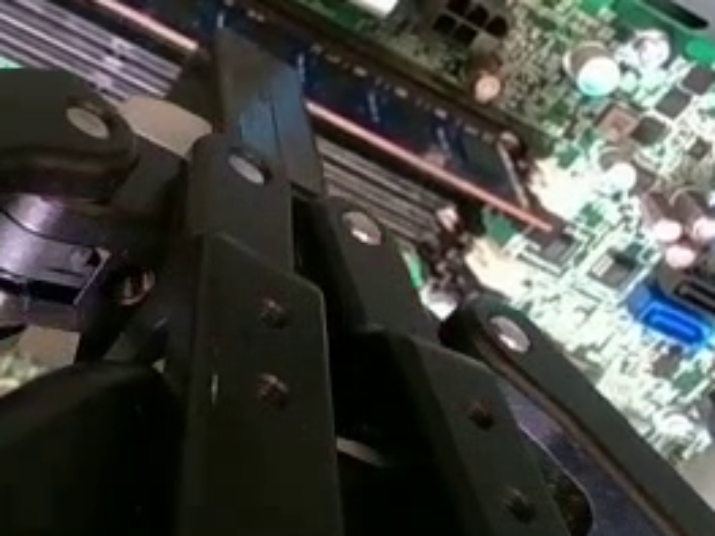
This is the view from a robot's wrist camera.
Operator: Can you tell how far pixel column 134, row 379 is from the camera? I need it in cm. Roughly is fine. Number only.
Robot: 9
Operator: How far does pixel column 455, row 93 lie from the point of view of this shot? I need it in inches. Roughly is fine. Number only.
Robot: 9
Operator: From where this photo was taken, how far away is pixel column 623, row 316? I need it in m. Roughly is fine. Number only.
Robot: 0.26
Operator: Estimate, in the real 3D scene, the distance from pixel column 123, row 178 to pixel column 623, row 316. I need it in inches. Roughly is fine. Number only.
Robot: 7
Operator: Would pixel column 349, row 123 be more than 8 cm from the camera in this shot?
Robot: Yes
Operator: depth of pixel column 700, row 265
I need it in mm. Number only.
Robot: 248
